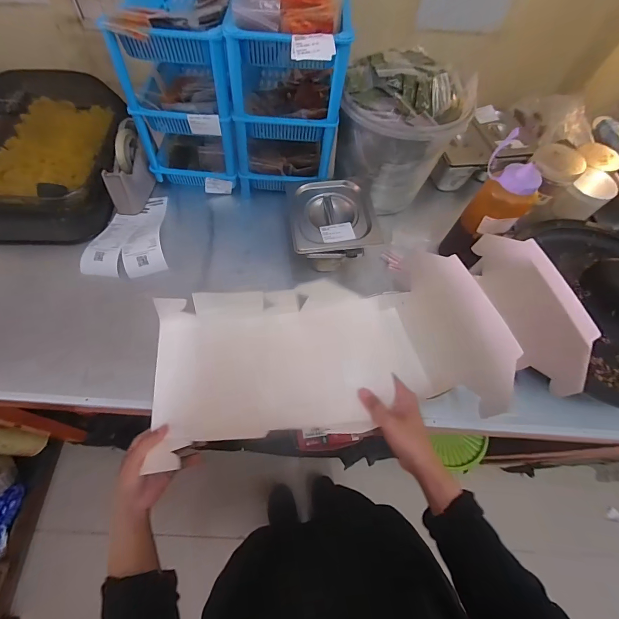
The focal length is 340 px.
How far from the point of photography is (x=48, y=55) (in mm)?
837

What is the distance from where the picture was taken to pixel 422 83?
1.821 ft

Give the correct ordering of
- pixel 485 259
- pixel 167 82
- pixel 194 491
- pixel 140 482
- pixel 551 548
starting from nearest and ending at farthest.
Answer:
pixel 140 482, pixel 485 259, pixel 167 82, pixel 194 491, pixel 551 548

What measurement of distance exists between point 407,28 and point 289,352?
0.84m

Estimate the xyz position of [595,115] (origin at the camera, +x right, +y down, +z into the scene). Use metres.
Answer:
(0.717, -0.496, 0.901)

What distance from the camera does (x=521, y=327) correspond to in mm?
613

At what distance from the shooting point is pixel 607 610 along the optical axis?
151.2cm

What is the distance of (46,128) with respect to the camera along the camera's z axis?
29.77 inches

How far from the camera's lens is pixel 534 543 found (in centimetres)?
158.0

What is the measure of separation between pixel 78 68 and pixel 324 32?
2.622 feet

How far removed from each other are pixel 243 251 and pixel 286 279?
106 millimetres

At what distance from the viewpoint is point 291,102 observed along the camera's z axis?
695mm

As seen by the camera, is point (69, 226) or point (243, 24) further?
point (69, 226)

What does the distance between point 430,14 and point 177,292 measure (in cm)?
86.9

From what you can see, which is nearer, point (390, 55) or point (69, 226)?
point (390, 55)

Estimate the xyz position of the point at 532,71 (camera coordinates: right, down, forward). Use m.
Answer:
(0.601, -0.655, 0.951)

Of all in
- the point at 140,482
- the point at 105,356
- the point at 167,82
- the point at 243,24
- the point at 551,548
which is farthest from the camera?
the point at 551,548

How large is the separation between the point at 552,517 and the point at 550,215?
1.43 metres

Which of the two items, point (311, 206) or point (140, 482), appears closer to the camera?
point (140, 482)

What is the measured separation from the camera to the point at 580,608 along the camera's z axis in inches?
61.61

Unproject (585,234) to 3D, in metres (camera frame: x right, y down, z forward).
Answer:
(0.556, -0.156, 0.734)

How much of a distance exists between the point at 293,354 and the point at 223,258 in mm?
280

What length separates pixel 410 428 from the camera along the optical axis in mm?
439
